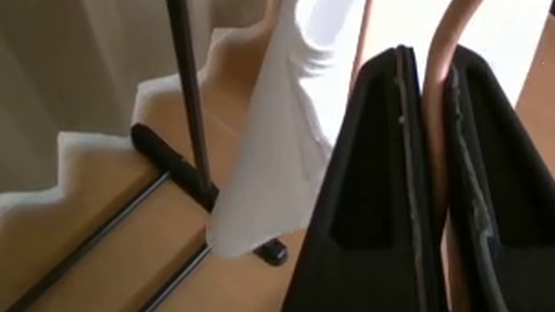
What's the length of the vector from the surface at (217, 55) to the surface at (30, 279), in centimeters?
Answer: 58.6 cm
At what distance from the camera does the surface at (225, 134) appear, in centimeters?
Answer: 131.2 cm
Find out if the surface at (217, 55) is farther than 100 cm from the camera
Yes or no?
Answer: yes
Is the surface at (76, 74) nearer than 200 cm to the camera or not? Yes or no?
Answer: yes
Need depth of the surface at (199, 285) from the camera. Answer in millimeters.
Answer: 1169 mm
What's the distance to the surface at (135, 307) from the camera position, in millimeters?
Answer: 1147 mm
